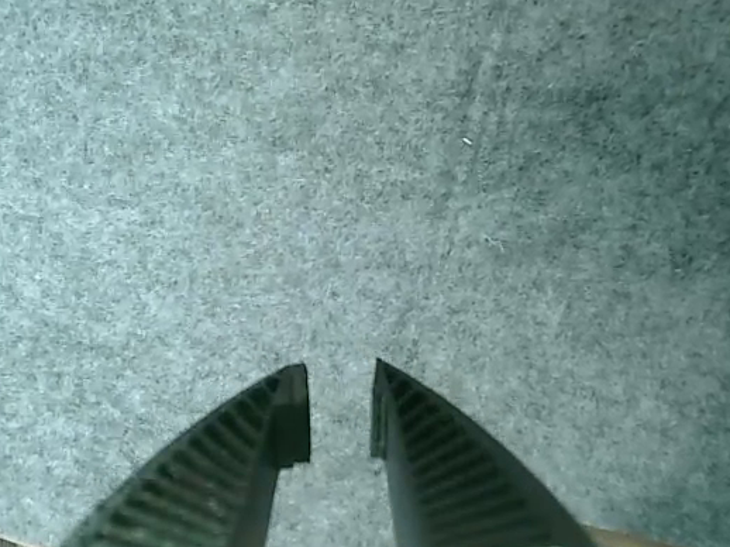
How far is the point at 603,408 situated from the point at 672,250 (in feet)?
0.203

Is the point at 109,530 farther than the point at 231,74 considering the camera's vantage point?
No

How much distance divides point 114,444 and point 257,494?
19.2cm

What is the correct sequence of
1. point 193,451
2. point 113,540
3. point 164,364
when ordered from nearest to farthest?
point 113,540 → point 193,451 → point 164,364

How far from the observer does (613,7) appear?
217 millimetres

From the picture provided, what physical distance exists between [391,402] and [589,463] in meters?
0.147

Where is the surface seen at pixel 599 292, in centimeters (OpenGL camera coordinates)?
(8.4, -0.7, -23.2)

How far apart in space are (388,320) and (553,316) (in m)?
0.061

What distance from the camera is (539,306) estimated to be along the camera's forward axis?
0.772 feet

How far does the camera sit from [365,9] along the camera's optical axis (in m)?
0.226

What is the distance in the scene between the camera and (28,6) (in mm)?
240

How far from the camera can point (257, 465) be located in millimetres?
104

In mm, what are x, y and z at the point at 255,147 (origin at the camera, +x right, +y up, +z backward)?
(-41, 48, -239)

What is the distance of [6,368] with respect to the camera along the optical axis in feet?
0.879

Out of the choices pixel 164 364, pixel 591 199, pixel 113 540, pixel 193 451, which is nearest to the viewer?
pixel 113 540

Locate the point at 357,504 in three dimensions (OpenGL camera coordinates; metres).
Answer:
(-0.003, -0.094, -0.259)

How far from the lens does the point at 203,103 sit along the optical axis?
239 millimetres

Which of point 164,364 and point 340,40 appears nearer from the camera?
point 340,40

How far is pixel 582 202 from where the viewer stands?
0.228 m

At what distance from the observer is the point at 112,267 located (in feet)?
0.835

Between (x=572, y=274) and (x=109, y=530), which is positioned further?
(x=572, y=274)

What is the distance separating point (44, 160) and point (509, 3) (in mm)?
186

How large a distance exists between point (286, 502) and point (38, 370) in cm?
11.9
